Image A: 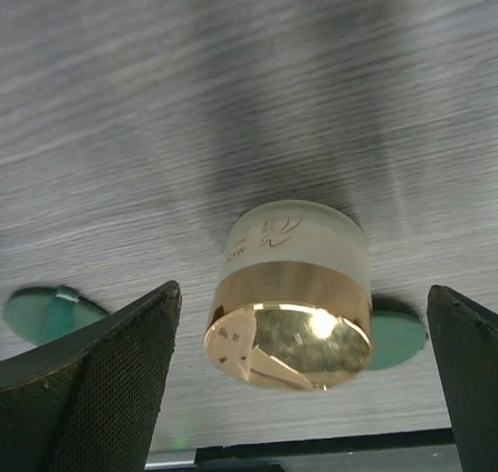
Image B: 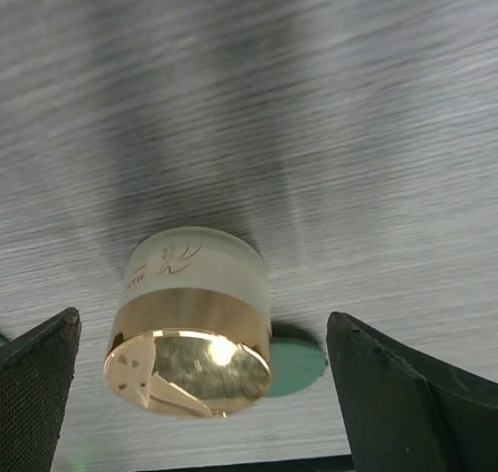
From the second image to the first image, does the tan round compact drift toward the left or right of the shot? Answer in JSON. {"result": "right"}
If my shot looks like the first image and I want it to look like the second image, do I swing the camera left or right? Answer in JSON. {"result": "right"}
